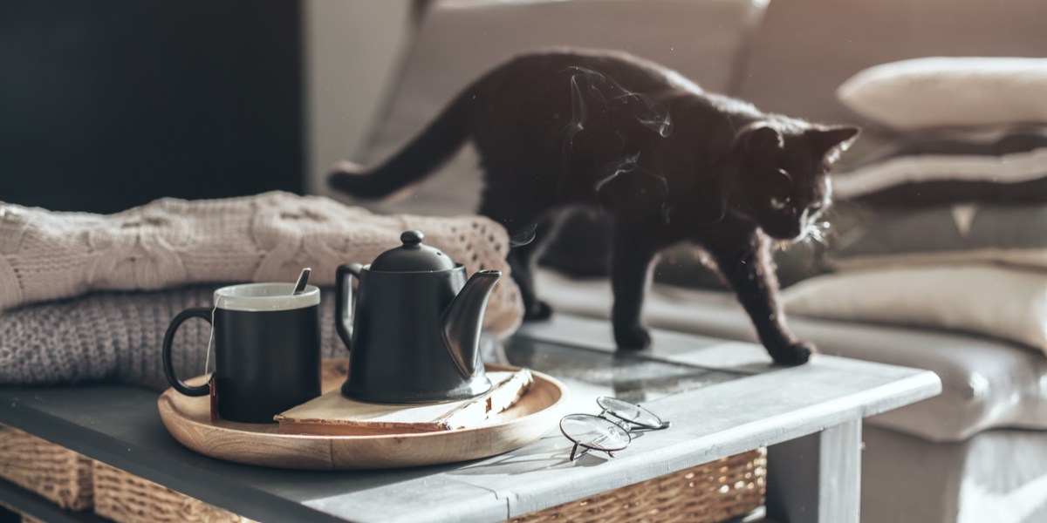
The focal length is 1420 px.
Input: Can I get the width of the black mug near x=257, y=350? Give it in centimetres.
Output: about 12.5 cm
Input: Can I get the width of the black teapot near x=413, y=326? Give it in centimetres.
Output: about 15.1 cm
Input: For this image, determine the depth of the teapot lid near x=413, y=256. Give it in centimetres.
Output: about 127.4 cm
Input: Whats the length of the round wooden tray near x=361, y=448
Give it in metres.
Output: about 0.319 m
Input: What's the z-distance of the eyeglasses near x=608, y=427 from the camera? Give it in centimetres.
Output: about 125.9 cm
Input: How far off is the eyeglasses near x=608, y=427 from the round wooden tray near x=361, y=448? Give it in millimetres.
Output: about 232 mm
